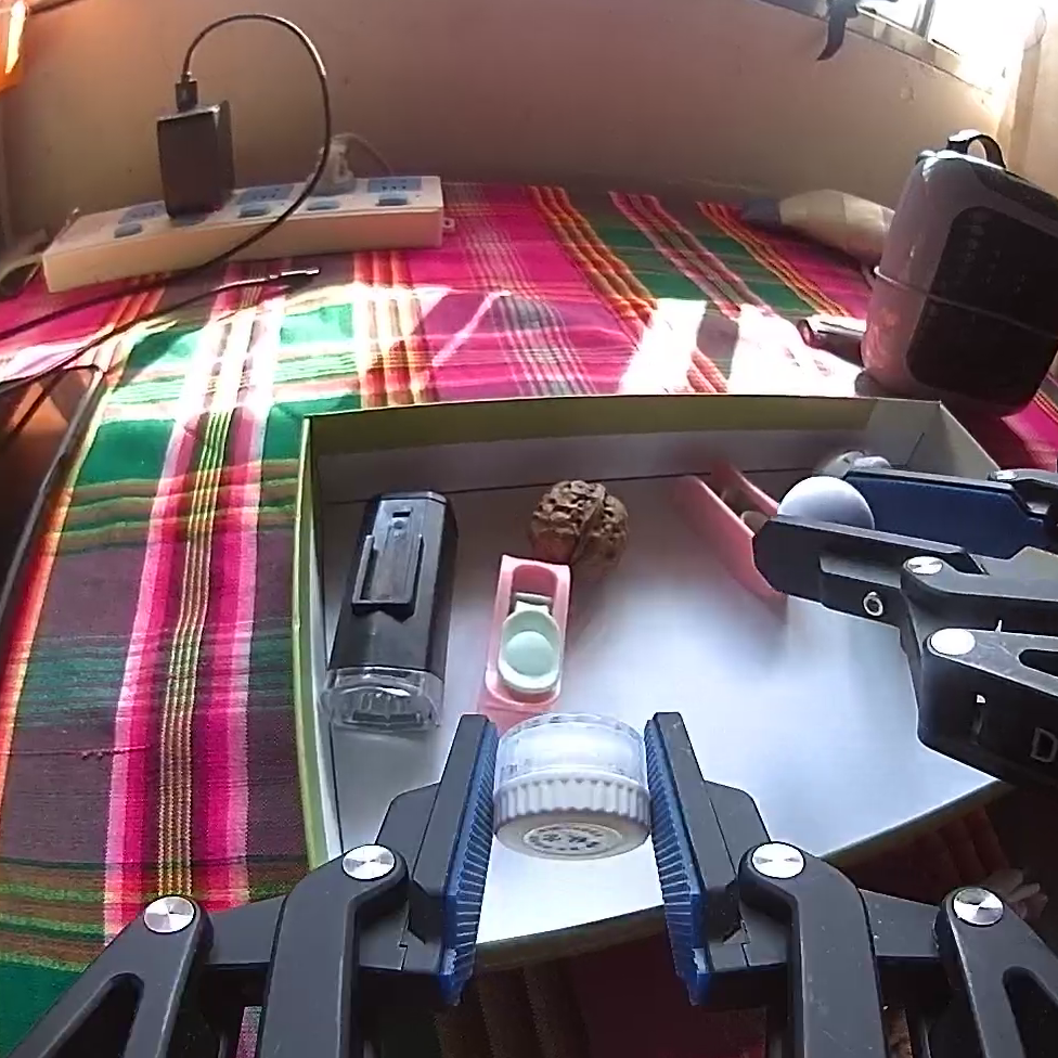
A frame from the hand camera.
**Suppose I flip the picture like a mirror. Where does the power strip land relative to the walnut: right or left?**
right

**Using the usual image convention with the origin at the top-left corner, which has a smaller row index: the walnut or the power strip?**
the power strip

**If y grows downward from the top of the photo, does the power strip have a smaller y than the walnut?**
yes

